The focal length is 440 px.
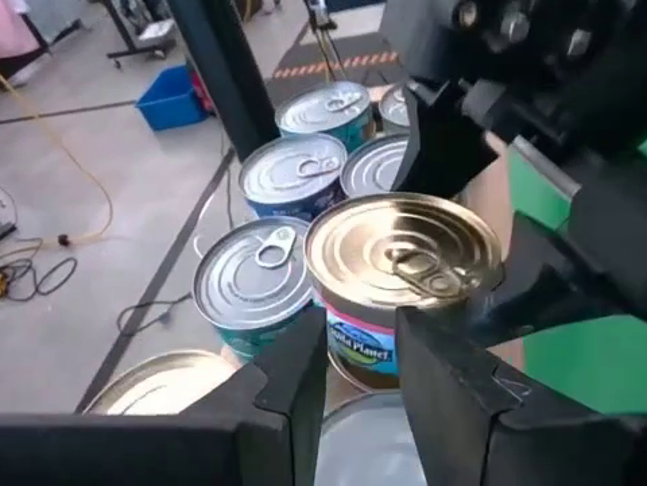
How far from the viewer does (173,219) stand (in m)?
2.146

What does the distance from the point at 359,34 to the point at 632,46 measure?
11.208 feet

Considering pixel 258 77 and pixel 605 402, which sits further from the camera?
pixel 258 77

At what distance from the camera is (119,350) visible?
5.355 feet

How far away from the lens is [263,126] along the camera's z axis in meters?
1.092

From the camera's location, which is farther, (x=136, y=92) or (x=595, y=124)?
(x=136, y=92)

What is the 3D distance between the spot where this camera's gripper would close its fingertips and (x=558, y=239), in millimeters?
75

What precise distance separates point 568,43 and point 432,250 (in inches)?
3.16

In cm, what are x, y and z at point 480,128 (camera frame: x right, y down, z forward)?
(7.7, -5.6, 21.5)

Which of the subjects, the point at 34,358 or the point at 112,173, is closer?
the point at 34,358

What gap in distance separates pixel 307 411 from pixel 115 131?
134.55 inches

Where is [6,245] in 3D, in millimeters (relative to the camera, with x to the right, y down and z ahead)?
(-1748, 11, 2372)

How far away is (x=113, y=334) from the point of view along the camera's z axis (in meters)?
1.699

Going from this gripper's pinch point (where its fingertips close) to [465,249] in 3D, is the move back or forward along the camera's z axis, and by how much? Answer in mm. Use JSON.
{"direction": "forward", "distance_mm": 58}

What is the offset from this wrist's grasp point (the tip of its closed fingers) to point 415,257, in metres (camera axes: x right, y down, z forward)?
(0.025, -0.015, 0.057)

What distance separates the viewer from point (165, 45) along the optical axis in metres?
3.791

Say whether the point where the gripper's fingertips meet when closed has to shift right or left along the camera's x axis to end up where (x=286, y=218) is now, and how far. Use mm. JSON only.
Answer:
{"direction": "left", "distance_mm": 34}

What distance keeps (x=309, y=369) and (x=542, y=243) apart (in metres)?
0.103

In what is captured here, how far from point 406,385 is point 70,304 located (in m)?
2.137

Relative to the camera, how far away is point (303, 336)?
0.279ft

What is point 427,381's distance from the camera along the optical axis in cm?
8.1

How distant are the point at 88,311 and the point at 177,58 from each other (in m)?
2.592

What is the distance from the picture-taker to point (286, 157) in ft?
1.146

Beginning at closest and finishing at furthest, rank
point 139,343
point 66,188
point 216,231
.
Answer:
1. point 139,343
2. point 216,231
3. point 66,188

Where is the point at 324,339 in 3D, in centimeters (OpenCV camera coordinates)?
(0.0, 1.9, 8.7)

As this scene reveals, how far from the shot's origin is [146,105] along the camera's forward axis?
2.809 metres

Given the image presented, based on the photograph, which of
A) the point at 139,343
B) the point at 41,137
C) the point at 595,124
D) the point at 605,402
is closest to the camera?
the point at 595,124
